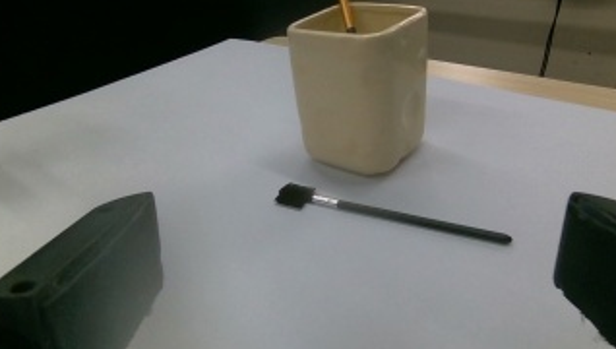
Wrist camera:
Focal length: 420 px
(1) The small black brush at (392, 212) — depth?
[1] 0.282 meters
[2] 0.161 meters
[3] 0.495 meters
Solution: 1
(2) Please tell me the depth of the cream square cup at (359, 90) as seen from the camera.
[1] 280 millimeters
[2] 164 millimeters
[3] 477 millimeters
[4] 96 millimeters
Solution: 1
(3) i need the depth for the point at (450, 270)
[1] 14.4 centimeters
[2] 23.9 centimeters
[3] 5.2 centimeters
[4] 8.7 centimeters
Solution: 2
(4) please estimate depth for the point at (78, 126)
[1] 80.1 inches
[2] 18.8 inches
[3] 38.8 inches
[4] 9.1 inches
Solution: 2
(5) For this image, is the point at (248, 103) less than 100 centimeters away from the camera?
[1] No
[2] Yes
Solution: 2
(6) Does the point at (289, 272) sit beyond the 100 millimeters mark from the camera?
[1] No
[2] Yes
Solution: 2
